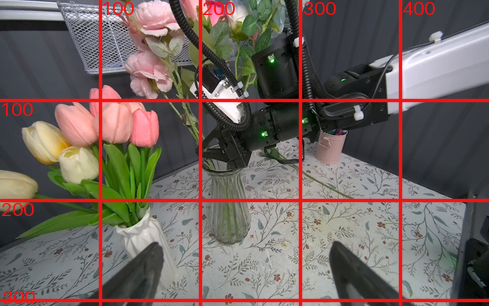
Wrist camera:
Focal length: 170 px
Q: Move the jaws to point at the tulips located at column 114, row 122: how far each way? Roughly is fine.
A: The gripper is lined up with the tulips located at column 114, row 122 once it moves 138 millimetres to the left and 33 millimetres up.
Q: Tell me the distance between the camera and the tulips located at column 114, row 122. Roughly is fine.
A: The distance between the lens and the tulips located at column 114, row 122 is 181 millimetres.
